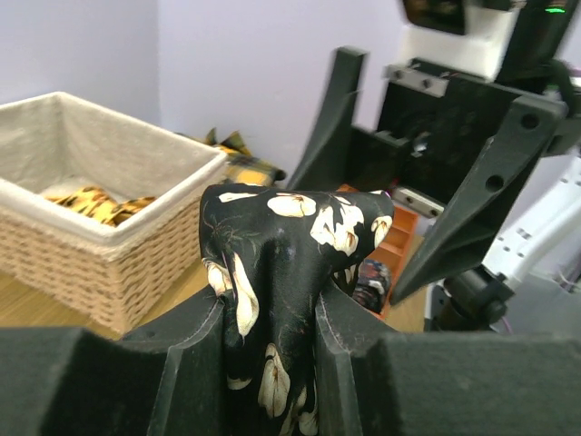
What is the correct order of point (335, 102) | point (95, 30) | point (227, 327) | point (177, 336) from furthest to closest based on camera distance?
point (95, 30) → point (335, 102) → point (227, 327) → point (177, 336)

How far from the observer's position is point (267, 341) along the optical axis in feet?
0.308

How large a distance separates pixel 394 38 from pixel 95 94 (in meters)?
0.604

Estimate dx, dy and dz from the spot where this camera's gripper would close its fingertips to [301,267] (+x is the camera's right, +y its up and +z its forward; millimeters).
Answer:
(9, 6, -51)

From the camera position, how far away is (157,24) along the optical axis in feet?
2.659

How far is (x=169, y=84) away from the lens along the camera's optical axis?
886mm

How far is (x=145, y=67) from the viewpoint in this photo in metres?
0.826

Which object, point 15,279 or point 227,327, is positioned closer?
point 227,327

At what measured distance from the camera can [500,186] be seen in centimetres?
18.2

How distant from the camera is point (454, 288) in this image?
0.527 meters

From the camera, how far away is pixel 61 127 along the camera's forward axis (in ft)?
2.134

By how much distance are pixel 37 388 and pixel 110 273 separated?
43.0 cm

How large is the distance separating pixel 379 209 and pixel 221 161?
461mm

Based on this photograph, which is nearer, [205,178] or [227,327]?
[227,327]

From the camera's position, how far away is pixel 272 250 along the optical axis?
99 millimetres

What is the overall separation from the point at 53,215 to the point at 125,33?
531 millimetres

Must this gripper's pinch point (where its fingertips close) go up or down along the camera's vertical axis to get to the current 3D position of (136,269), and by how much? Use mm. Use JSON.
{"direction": "down", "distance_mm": 41}

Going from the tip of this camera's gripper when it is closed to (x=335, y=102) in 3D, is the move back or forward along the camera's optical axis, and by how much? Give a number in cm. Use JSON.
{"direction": "forward", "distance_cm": 8.3}

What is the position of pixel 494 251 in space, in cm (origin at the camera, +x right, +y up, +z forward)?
(28.5, -4.1, 49.9)

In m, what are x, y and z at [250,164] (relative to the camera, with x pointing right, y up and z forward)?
(-0.098, 0.131, 0.814)

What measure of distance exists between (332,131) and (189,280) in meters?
0.426

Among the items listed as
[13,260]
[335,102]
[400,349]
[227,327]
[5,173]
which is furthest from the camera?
[5,173]

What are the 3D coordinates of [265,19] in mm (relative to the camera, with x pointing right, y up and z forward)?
(-57, 419, 729)

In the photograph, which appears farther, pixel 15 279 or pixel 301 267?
pixel 15 279

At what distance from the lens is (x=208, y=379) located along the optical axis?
0.256 feet

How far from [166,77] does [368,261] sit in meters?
0.677

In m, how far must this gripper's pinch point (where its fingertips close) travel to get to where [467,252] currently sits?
0.130
